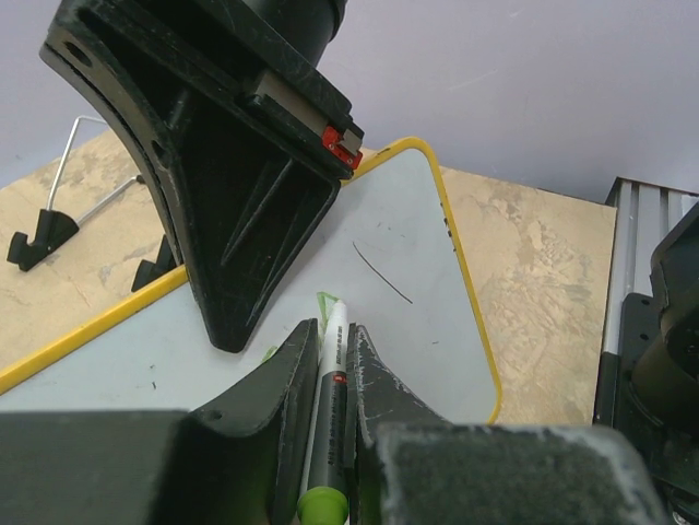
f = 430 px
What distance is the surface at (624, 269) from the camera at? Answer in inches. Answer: 16.2
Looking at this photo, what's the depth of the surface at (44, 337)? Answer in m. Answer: 0.370
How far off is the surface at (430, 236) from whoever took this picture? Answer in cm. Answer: 24.3
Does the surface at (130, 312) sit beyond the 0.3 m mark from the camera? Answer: No.
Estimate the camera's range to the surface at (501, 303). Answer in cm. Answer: 38.6
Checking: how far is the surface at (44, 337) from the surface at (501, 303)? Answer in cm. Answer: 40.8
